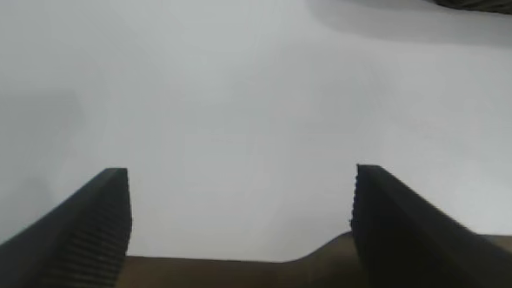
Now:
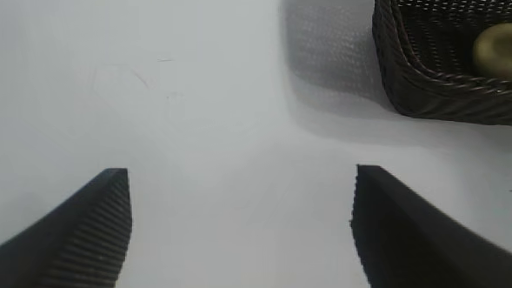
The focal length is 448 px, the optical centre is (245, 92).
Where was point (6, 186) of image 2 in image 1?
out of view
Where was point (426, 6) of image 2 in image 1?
out of view
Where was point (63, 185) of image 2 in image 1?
[49, 87]
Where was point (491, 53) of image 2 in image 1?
out of view
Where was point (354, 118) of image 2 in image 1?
[382, 10]
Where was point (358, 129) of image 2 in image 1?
[386, 23]
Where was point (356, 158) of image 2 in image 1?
[381, 59]
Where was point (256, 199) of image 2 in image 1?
[265, 106]
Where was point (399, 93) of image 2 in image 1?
out of view
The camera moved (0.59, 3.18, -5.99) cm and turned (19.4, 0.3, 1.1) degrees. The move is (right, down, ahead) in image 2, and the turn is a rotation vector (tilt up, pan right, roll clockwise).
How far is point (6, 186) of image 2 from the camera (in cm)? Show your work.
In image 1: out of view, so can't triangulate
Depth by eye ≈ 36.2 cm
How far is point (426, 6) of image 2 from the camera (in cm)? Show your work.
In image 1: out of view, so can't triangulate
Depth by eye ≈ 51.2 cm
